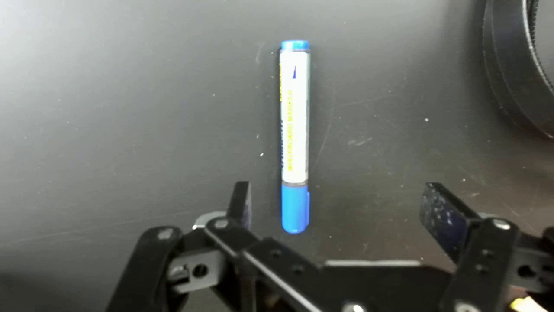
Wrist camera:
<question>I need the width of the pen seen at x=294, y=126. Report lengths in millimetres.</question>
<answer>19</answer>
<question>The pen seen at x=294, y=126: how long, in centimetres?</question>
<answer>13.0</answer>
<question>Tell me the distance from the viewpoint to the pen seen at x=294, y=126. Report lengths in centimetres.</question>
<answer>20.3</answer>
